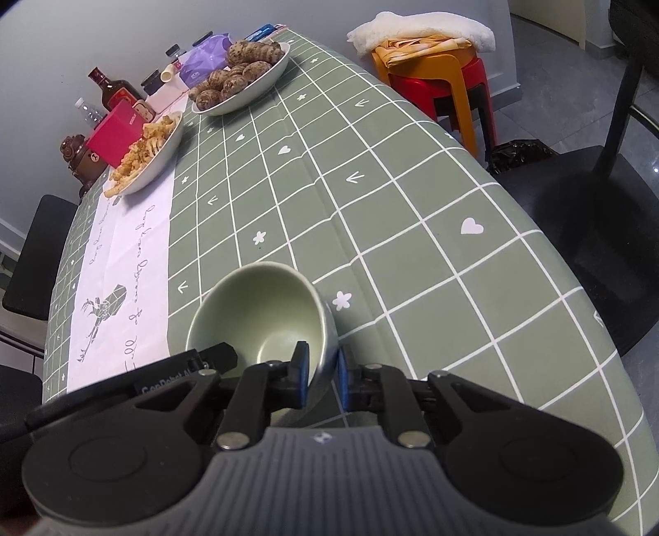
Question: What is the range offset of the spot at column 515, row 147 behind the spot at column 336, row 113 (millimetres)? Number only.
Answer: 436

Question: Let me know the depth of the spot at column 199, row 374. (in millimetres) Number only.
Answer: 87

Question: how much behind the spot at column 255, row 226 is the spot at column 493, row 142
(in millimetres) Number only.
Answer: 537

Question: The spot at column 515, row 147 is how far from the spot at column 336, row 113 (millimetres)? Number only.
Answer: 735

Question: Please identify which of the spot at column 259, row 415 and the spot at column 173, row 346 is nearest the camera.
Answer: spot at column 259, row 415

